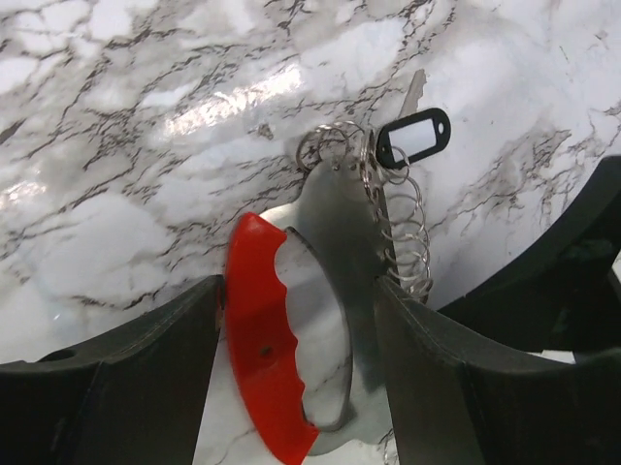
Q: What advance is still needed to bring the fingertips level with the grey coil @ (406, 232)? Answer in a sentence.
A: The remaining forward travel before the fingers are even with the grey coil @ (406, 232) is 4.5 centimetres.
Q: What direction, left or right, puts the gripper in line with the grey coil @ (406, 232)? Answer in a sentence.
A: The lateral correction needed for the grey coil @ (406, 232) is to the right.
